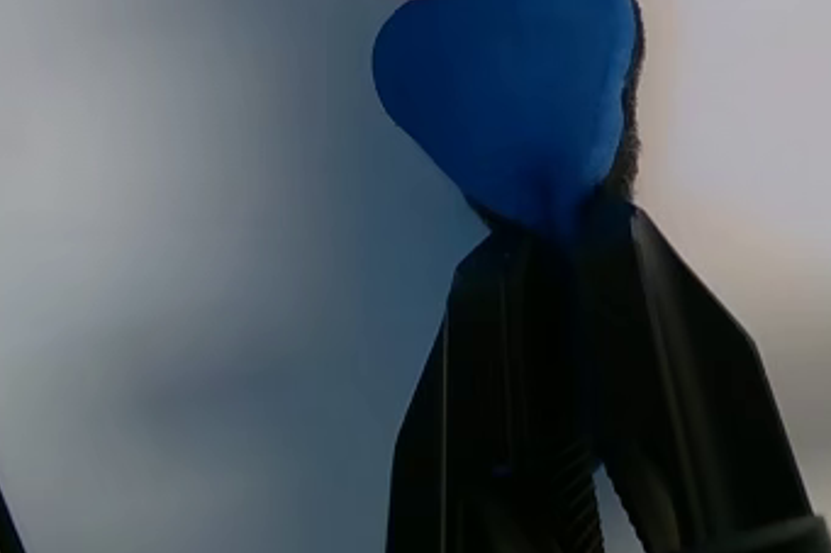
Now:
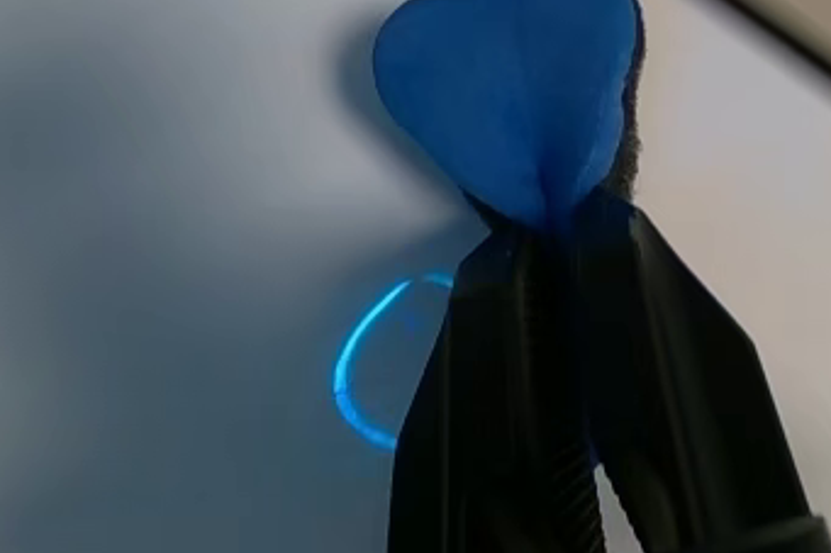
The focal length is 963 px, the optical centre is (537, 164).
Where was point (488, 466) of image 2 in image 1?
on the gripper
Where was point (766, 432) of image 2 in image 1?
on the gripper
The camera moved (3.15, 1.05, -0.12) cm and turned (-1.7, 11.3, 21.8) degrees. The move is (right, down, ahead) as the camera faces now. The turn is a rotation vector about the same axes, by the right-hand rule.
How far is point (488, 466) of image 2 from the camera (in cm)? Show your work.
Same point in image 1: it moves with the camera, so can't triangulate
Depth by eye ≈ 8.6 cm
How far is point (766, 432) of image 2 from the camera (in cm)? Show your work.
Same point in image 1: it moves with the camera, so can't triangulate
Depth by eye ≈ 8.3 cm
